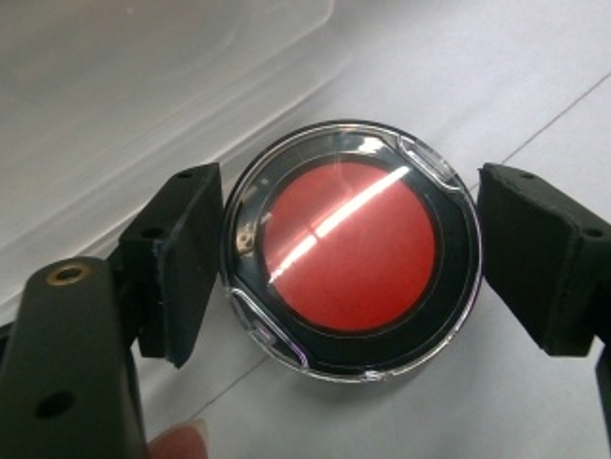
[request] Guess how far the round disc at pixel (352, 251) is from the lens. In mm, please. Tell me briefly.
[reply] The distance from the camera to the round disc at pixel (352, 251) is 88 millimeters.
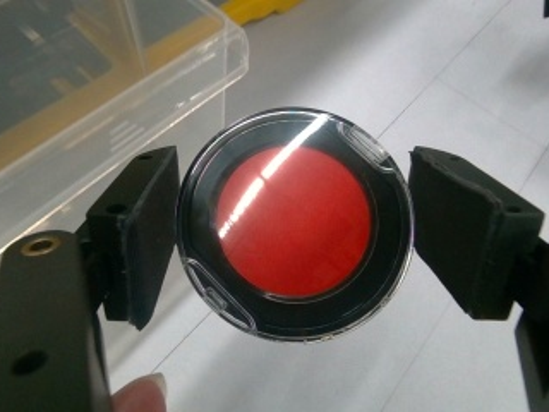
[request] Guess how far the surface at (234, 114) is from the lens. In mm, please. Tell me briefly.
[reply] The distance from the camera to the surface at (234, 114) is 248 millimeters.
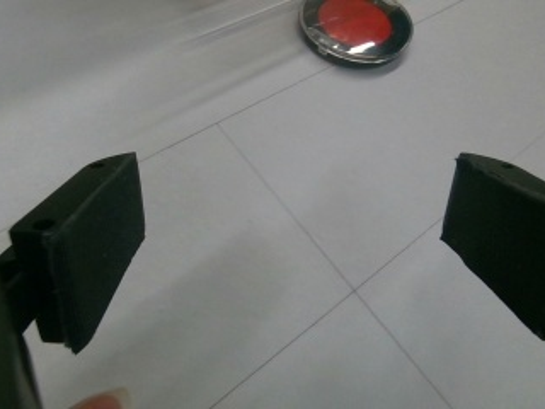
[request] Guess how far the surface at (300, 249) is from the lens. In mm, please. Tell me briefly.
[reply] The distance from the camera to the surface at (300, 249) is 142 millimeters.
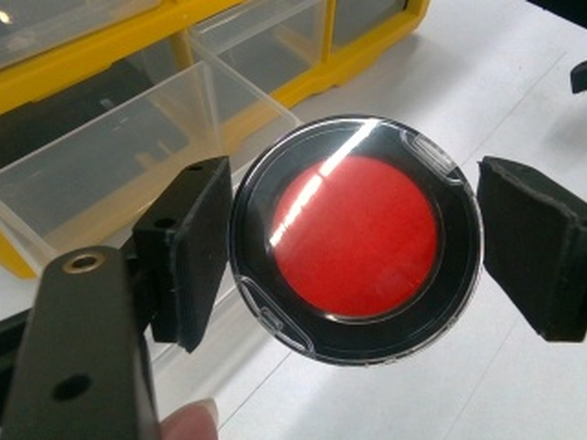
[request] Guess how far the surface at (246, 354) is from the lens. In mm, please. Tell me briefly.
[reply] The distance from the camera to the surface at (246, 354) is 229 millimeters.
